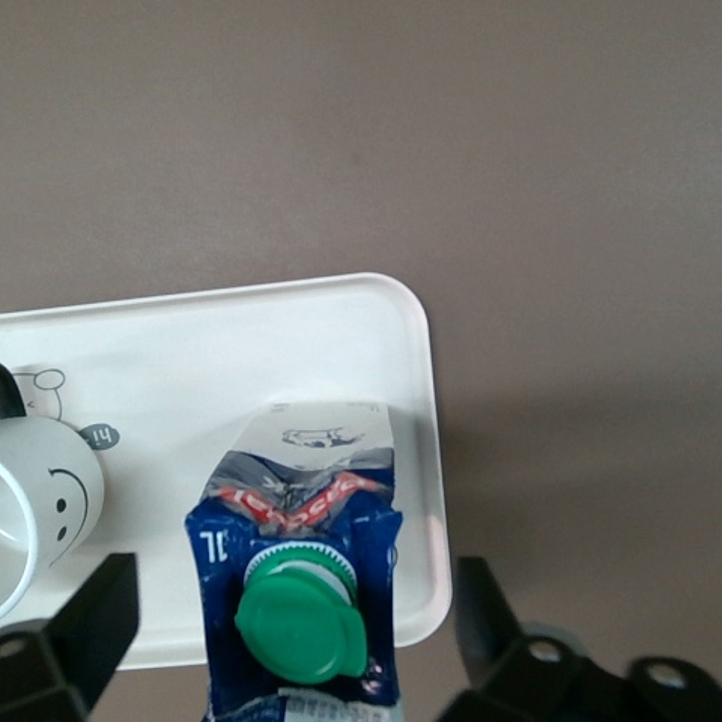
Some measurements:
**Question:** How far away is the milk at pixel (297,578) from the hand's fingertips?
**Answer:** 0.8 inches

